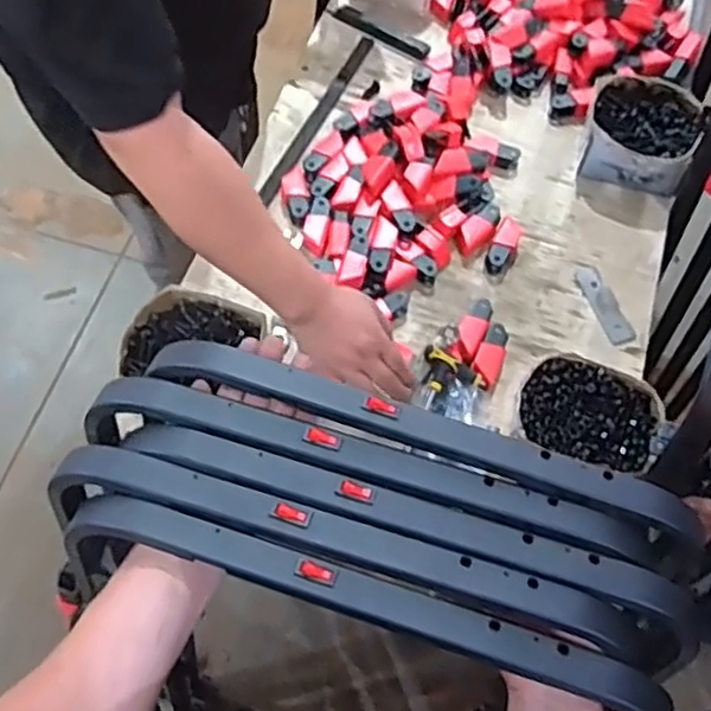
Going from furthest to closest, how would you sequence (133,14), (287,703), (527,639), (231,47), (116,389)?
(287,703) → (231,47) → (133,14) → (116,389) → (527,639)

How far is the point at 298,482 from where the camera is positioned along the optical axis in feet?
1.85

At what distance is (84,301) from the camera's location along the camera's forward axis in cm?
180.6

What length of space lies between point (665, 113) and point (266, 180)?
585 mm

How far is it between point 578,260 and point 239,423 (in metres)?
0.64

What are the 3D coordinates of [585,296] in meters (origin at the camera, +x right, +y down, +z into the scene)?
(0.314, -0.080, 1.019)

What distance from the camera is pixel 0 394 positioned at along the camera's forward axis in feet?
5.55

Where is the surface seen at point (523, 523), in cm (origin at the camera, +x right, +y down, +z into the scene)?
(12.6, 12.6, 56.0)

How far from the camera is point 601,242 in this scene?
1063 millimetres

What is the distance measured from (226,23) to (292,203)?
0.790ft

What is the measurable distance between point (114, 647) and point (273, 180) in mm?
723

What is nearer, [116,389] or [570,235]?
[116,389]

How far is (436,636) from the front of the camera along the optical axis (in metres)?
0.52

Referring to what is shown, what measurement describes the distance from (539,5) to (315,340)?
74.2 cm

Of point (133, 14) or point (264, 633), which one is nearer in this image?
point (133, 14)

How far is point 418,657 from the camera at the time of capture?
5.184ft

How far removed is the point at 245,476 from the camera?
57.0cm

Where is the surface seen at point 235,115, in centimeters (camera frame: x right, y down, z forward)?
(-19.7, -39.2, 123.7)

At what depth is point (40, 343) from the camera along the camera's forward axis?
1741 mm

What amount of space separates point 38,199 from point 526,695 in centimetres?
188.8

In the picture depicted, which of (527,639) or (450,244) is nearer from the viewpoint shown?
(527,639)

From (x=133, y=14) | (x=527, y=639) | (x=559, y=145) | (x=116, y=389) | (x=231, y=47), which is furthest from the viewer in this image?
(x=559, y=145)

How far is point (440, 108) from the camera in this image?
110.5cm
